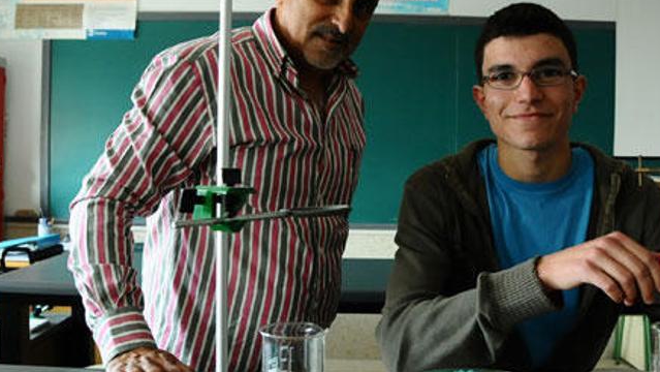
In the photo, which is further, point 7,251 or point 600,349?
point 7,251

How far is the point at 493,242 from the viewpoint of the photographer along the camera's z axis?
53.8 inches

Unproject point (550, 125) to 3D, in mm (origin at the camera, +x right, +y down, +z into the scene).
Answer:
(428, -118, 1359)

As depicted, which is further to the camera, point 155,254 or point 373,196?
point 373,196

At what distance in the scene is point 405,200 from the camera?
1381 mm

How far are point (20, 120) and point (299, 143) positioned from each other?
10.3 ft

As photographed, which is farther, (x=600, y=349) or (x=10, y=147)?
(x=10, y=147)

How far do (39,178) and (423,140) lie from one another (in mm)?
2243

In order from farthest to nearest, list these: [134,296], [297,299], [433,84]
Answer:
[433,84] > [297,299] > [134,296]

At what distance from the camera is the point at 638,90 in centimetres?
406

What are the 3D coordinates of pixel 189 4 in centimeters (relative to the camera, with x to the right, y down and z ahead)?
(-80, -103, 399)

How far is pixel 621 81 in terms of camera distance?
4049 mm

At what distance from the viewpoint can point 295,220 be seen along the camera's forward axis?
1446mm

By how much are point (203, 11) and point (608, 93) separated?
2376 millimetres

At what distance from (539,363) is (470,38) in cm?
297

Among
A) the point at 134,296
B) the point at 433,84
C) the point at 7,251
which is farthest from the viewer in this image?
the point at 433,84

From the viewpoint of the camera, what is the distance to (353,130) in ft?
5.51

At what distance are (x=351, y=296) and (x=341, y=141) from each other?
2.31 feet

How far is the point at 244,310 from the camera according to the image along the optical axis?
140 cm

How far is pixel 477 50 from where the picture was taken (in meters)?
1.46

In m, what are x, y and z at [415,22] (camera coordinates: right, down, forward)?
(0.49, -0.94, 4.00)

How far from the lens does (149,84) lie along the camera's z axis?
1367 millimetres

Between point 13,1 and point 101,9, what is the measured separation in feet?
1.70
